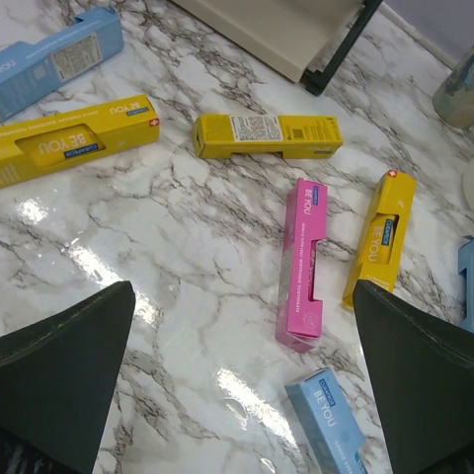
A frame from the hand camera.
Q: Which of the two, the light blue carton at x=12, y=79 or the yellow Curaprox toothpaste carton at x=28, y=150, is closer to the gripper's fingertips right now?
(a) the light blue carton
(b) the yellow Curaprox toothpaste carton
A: (b)
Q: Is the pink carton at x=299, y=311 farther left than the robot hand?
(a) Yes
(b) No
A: (b)
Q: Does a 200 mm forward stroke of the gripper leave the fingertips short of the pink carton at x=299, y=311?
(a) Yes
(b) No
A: (b)
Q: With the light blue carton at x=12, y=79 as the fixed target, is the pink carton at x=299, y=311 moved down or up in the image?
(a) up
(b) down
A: (a)
